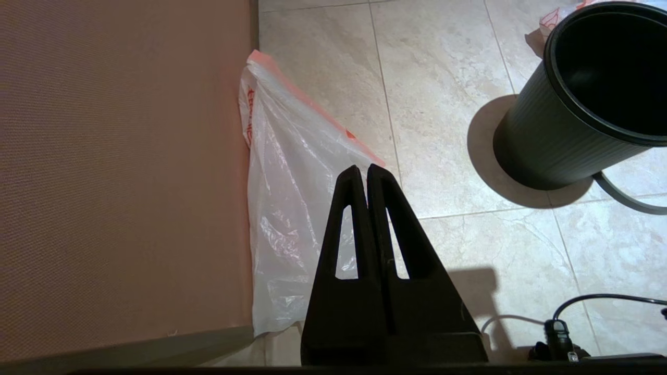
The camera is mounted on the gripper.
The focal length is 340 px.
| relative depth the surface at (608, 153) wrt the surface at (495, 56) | -32.5 cm. |
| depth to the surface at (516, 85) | 81.7 cm. |
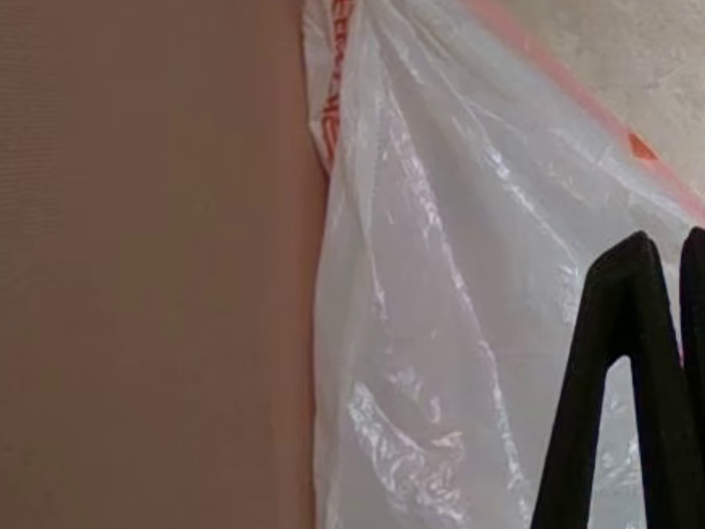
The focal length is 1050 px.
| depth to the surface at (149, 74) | 38.2 cm. |
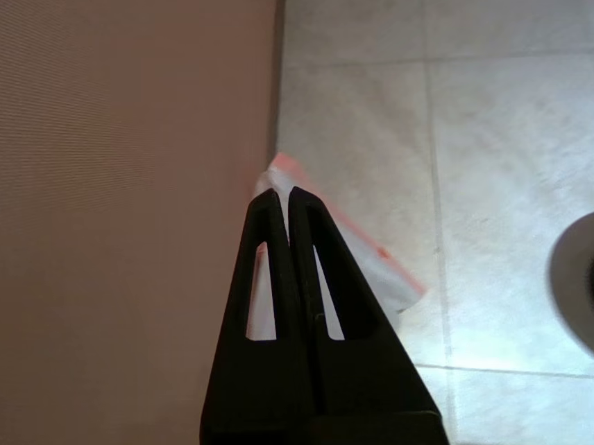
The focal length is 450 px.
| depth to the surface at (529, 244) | 81.3 cm. |
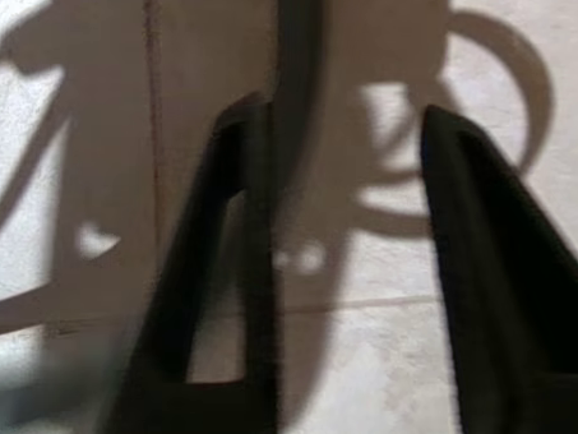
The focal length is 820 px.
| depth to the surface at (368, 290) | 29.9 cm. |
